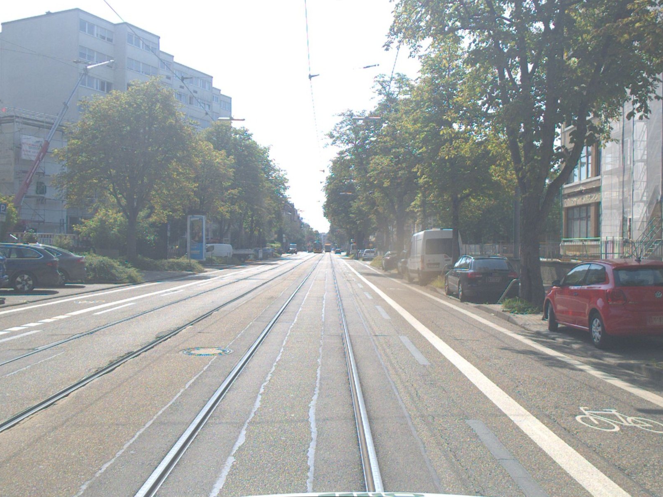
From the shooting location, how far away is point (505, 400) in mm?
6807

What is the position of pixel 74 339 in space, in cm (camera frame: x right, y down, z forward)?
(-415, 141, 1086)

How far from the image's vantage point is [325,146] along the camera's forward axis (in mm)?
49263

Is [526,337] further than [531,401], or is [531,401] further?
[526,337]

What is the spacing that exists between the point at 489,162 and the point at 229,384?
2044 cm

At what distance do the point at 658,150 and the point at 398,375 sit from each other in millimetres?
28998

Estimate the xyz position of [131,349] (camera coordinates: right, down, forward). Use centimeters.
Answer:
(-298, 143, 999)

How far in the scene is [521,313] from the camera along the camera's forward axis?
1625 centimetres

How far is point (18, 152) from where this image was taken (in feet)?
189

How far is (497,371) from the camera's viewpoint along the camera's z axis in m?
8.57

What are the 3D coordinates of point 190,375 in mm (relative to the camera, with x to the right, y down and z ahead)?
(-1674, 1435, 7988)

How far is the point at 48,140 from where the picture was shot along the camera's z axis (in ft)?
199

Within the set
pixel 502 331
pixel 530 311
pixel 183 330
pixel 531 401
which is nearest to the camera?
pixel 531 401

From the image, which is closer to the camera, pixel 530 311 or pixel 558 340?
pixel 558 340

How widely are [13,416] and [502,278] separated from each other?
55.5 feet

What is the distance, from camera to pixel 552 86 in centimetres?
1519

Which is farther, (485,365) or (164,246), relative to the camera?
(164,246)

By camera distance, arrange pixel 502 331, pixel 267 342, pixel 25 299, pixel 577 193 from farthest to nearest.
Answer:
pixel 577 193 > pixel 25 299 > pixel 502 331 > pixel 267 342

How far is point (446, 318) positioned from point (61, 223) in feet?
178

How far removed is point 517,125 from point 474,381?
10.2 meters

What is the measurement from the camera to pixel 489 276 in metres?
20.7

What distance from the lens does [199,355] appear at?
933 centimetres

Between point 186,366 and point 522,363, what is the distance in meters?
4.50
